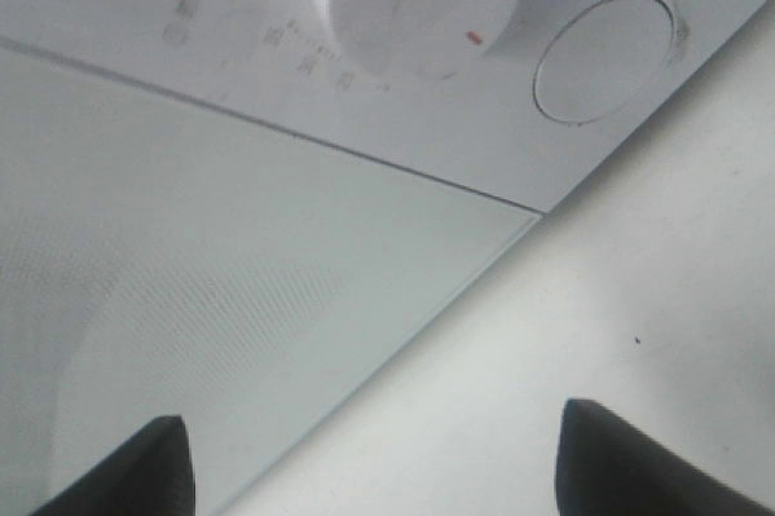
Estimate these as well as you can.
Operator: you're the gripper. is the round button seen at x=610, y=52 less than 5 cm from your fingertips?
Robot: no
